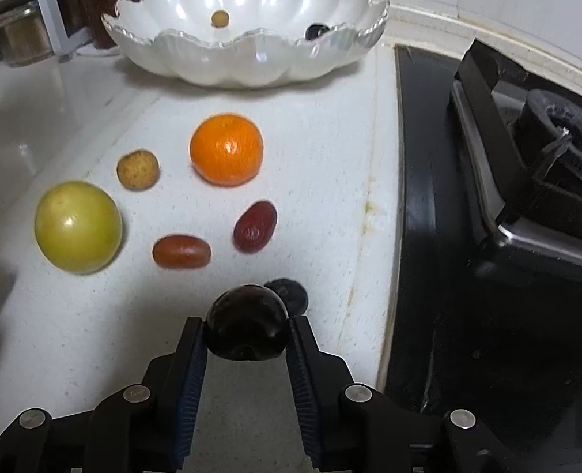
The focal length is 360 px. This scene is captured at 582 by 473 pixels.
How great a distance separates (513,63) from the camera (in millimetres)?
245

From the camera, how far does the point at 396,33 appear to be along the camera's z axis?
41.3cm

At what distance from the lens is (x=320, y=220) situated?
20.2 centimetres

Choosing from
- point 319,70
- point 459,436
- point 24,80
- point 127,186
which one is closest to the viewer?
point 459,436

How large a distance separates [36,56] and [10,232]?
36.2 cm

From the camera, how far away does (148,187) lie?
0.698 feet

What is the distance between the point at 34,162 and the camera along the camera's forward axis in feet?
0.750

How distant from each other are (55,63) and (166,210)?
0.362m

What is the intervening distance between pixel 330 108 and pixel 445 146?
0.098m

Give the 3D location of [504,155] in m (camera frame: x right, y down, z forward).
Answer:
(0.133, -0.048, 0.187)

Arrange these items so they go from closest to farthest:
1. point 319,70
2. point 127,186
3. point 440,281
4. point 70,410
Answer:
1. point 70,410
2. point 440,281
3. point 127,186
4. point 319,70

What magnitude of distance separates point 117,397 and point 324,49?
0.252 m

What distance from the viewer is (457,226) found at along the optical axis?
0.199m

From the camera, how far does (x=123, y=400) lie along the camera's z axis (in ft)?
0.219

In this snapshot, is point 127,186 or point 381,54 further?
point 381,54

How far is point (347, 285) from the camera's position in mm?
176

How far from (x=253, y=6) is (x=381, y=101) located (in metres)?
0.242

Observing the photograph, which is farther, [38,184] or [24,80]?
[24,80]

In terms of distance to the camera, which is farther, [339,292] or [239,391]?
[339,292]

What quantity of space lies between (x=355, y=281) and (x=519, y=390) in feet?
0.343

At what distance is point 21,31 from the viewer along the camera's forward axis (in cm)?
32.3

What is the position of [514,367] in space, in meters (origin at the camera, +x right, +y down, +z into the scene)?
(0.113, 0.064, 0.143)

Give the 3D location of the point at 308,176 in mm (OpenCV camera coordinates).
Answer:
(11, -38, 224)
